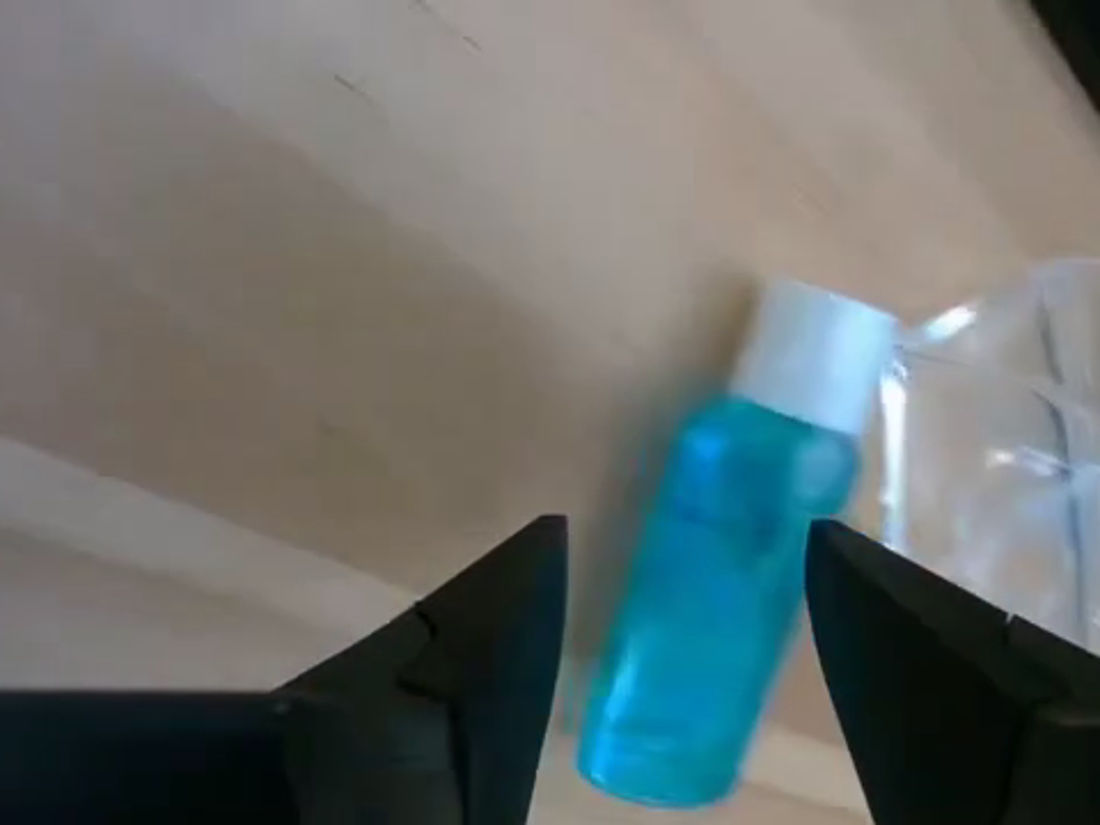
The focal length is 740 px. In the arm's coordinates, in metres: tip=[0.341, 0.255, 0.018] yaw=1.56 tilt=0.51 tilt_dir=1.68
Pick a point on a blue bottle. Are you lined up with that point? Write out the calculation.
Blue bottle: pixel (723, 583)
Going straight down, the gripper lands at: (665, 535)
Error right in the picture ≈ 0.006 m
Error up in the picture ≈ -0.007 m
Picture right, in the arm's axes = (cos(yaw), sin(yaw)) = (cos(1.56), sin(1.56)) = (0.011, 1.000)
Picture up, in the arm's axes = (-sin(yaw), cos(yaw)) = (-1.000, 0.011)
Move = error right × picture right + error up × picture up = 0.006 × (0.011, 1.000) + (-0.007) × (-1.000, 0.011) = (0.007, 0.006) m
New position = tip + move = (0.341, 0.255) + (0.007, 0.006) = (0.348, 0.261) m
Length of the move = √(0.007² + 0.006²) = 0.009 m
Lined up (within 0.02 m)? 0.009 < 0.02, so yes
